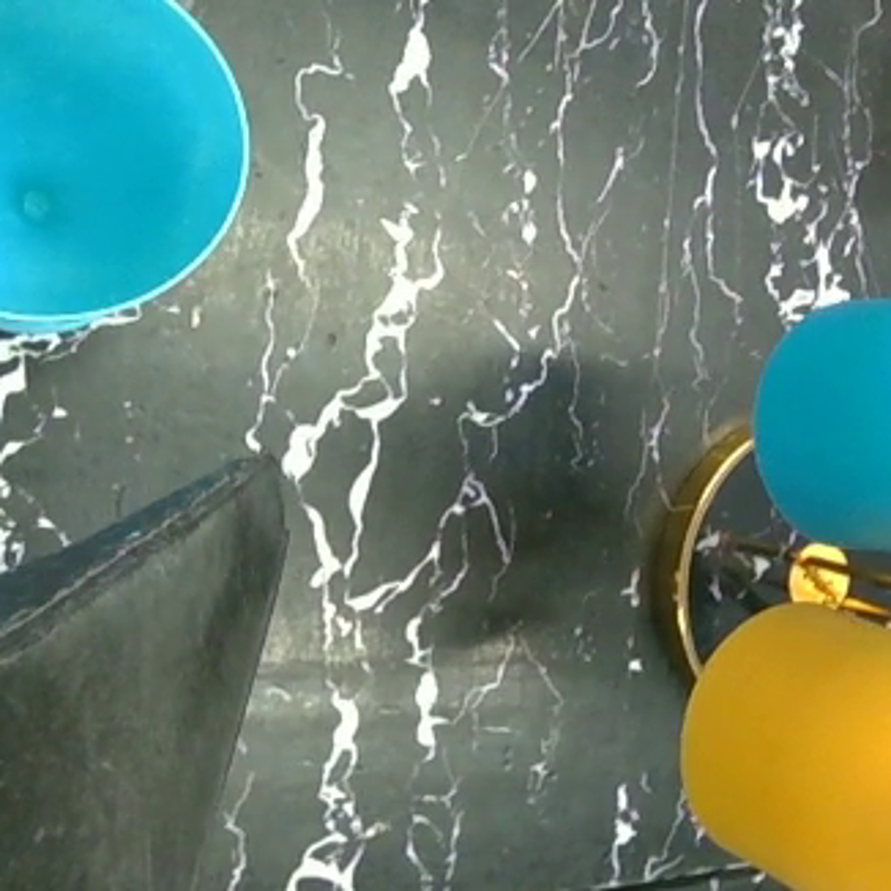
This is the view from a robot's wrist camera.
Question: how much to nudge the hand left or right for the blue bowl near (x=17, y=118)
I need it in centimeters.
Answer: Left 15.9 cm.

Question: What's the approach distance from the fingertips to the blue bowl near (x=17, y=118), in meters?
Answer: 0.151 m.

